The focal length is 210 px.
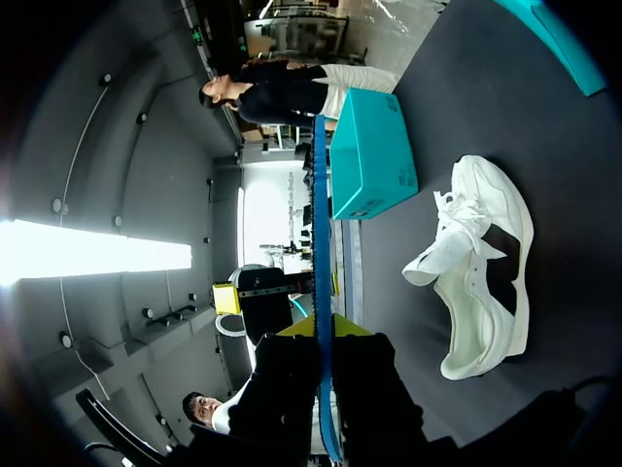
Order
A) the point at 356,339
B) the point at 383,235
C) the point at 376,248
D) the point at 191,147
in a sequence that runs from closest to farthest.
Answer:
the point at 356,339 → the point at 383,235 → the point at 376,248 → the point at 191,147

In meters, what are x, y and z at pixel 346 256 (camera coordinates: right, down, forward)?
(0.127, 0.105, 1.270)

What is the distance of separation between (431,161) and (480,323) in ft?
1.046

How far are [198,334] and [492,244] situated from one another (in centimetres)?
470.0

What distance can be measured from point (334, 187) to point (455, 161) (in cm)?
52.5

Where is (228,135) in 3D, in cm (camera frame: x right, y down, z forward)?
(-224.2, -239.0, 389.0)

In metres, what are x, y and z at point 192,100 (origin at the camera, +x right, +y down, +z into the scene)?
(-2.325, -2.421, 2.372)

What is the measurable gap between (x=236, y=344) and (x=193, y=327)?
1.829 m

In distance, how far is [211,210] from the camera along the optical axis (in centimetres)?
447.0

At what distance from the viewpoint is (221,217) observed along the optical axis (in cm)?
449.9

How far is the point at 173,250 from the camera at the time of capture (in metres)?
1.814

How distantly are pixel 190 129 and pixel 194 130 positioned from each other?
4.73 inches

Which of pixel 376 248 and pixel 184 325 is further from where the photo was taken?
pixel 184 325

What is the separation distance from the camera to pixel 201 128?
320.6 cm

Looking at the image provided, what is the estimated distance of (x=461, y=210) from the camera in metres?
0.205

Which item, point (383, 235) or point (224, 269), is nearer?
point (383, 235)

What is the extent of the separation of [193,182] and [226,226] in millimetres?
1355

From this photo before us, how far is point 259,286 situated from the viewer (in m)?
0.241

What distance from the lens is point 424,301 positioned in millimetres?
415

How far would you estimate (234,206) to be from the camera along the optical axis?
455.7 centimetres

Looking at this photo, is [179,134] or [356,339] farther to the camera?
[179,134]

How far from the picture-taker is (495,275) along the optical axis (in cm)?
21.9

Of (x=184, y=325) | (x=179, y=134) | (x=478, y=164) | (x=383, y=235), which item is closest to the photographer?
(x=478, y=164)
